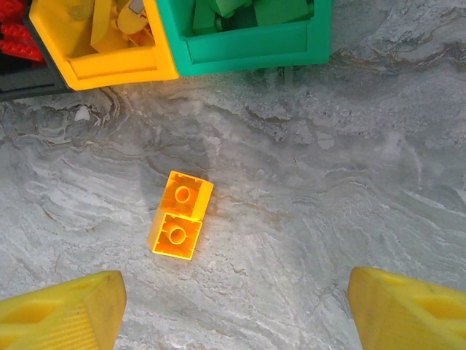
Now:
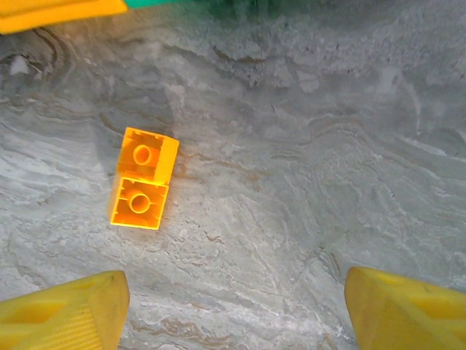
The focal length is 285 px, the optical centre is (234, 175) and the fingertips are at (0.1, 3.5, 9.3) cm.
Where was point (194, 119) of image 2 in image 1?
[227, 166]
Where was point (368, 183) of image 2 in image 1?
[376, 229]
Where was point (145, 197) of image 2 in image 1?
[182, 231]
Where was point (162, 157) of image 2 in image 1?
[199, 198]
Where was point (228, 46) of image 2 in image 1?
[258, 107]
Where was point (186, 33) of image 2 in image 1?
[223, 95]
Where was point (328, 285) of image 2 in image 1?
[340, 320]
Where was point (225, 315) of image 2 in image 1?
[245, 342]
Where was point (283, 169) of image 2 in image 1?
[302, 213]
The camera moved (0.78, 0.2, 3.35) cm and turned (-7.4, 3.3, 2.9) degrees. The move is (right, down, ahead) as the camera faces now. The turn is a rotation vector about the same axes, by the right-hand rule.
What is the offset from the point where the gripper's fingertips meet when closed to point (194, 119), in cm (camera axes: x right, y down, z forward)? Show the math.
Same point in image 1: (227, 166)
Lens distortion: small, but there's too little parallax to triangulate reliably
Estimated depth ≈ 20.3 cm
Right of the camera = (x − centre x) × depth ÷ focal length = (194 − 234) × 20.3 ÷ 285 = -2.8 cm
Down from the camera = (y − centre y) × depth ÷ focal length = (119 − 175) × 20.3 ÷ 285 = -4.0 cm
Offset = (right, down, depth) − fingertips = (-2.8, -4.0, 20.3) − (0.1, 3.5, 9.3) = (-2.9, -7.5, 11.0) cm
Would closing now pinch that exact spot? no
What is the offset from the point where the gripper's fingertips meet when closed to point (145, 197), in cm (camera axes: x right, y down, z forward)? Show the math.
Same point in image 1: (182, 231)
Lens distortion: small
With the camera's turn undone = (182, 231) rotated by (7.4, -3.3, -2.9) degrees = (168, 197)
Shift in x = 168 − 145 = 23 px
Pixels from centre = 168 − 234 = -66 px
Depth = (focal length × move right − pixels from centre × move ahead) ÷ shift = (285 × 0.78 − (-66) × 3.35) ÷ 23 = (222.3 − (-221.1)) ÷ 23 = 443.4 ÷ 23 = 19.3 cm
Right of the camera = (x − centre x) × depth ÷ focal length = (145 − 234) × 19.3 ÷ 285 = -6.0 cm
Down from the camera = (y − centre y) × depth ÷ focal length = (197 − 175) × 19.3 ÷ 285 = 1.5 cm
Offset = (right, down, depth) − fingertips = (-6.0, 1.5, 19.3) − (0.1, 3.5, 9.3) = (-6.1, -2.0, 10.0) cm
Would closing now pinch that exact spot? no
